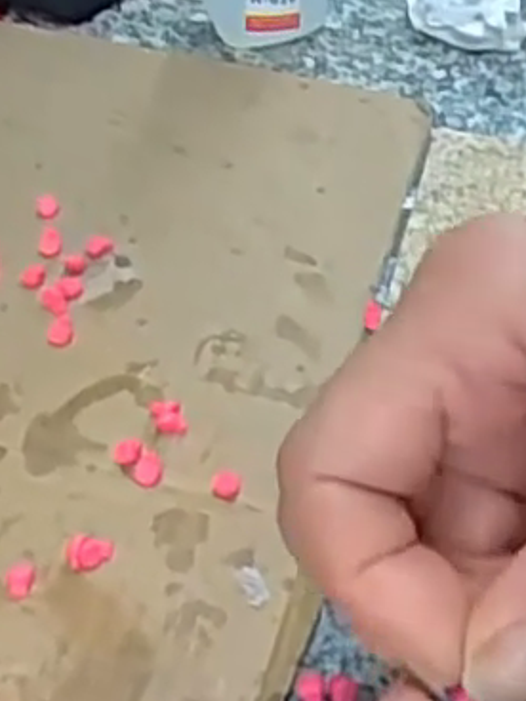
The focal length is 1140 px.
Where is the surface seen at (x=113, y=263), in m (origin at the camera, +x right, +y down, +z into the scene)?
(-0.044, -0.026, 0.341)

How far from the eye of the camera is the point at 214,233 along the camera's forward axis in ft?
1.138

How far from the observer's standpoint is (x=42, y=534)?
0.943 ft

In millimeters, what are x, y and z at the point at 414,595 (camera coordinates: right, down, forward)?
(24, 39, 183)

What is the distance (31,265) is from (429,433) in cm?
18.8

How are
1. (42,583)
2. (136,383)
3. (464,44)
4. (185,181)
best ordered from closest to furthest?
(42,583), (136,383), (185,181), (464,44)

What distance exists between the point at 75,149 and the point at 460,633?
0.236 meters

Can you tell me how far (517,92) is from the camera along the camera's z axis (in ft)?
1.277

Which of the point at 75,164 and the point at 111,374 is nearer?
the point at 111,374

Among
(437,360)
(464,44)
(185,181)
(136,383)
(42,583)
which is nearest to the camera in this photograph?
(437,360)

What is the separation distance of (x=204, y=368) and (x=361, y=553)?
0.458 feet

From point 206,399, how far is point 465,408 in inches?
5.43

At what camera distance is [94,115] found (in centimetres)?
38.2

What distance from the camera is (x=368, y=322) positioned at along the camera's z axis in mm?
325

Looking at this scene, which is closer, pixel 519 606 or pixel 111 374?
pixel 519 606

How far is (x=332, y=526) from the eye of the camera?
0.183 meters

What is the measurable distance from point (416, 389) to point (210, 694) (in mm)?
115

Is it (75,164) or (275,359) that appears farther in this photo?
(75,164)

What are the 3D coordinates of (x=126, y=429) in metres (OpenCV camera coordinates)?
(-0.035, 0.020, 0.303)

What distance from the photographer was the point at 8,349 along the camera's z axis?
32.2 centimetres

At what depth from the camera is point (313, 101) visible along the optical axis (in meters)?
0.383

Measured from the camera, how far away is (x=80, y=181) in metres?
0.360

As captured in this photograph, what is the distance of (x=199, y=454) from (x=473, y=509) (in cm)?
10.7
